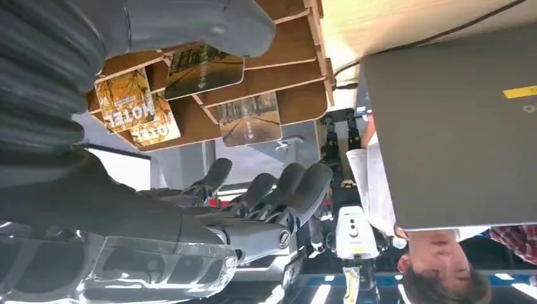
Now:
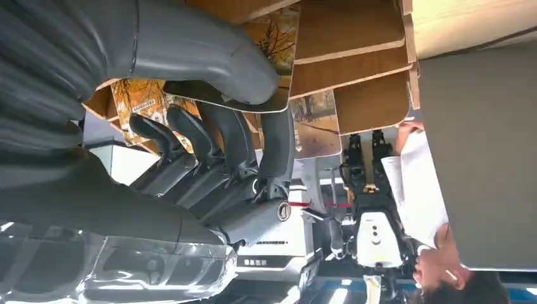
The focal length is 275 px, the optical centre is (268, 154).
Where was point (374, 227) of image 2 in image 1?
[352, 221]
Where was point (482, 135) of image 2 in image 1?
[417, 118]
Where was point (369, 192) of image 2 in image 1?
[346, 187]
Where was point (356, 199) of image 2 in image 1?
[333, 194]
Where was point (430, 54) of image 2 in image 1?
[377, 49]
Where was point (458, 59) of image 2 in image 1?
[401, 53]
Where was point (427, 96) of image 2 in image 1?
[374, 86]
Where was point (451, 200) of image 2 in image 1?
[390, 174]
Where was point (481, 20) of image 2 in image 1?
[414, 19]
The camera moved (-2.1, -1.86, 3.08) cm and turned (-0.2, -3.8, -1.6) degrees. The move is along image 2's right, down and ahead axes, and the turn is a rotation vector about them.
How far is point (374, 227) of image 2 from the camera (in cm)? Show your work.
Match in image 1: (352, 221)
Lens distortion: small
Corrected for the turn = (352, 221) rotated by (0.2, 3.8, 1.6) degrees = (370, 224)
Parallax in x = 370 - 374 = -4 px, too small to triangulate
Estimated depth ≈ 185.9 cm
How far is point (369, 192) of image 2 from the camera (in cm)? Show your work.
Match in image 1: (346, 187)
Lens distortion: small
Corrected for the turn = (346, 187) rotated by (0.2, 3.8, 1.6) degrees = (365, 189)
Parallax in x = 365 - 369 = -4 px, too small to triangulate
Estimated depth ≈ 202.6 cm
